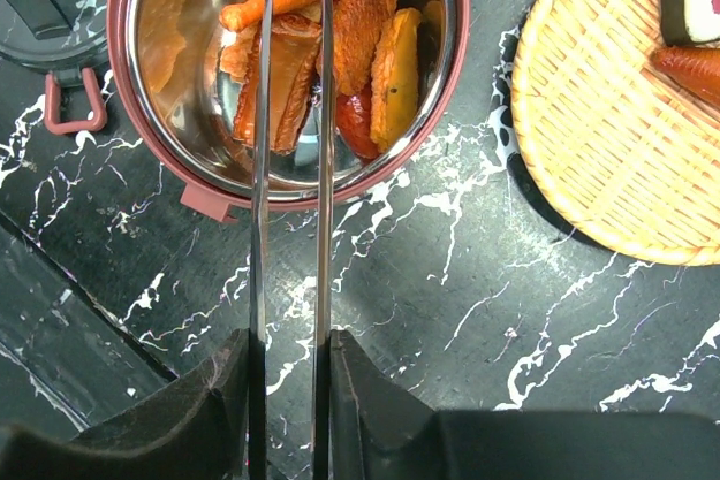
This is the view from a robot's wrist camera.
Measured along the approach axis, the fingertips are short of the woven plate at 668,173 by 12.3 cm.
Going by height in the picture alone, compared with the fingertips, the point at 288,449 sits lower.
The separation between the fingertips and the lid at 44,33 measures 27.3 cm.
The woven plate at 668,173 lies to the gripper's right.
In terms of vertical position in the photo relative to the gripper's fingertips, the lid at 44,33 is further up.
